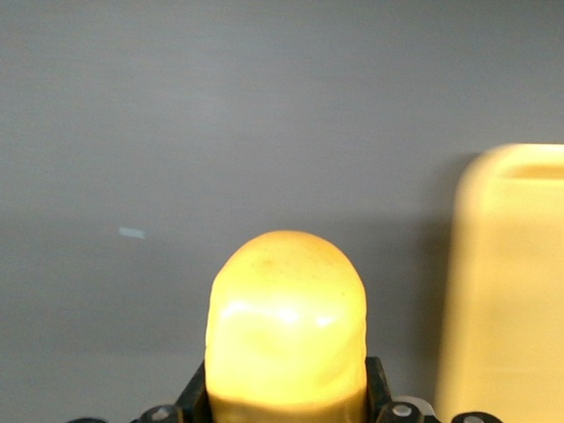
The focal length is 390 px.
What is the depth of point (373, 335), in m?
0.31
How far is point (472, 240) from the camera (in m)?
0.29
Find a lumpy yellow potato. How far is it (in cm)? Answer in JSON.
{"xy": [286, 349], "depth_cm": 11.7}
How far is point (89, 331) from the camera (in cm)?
30.8
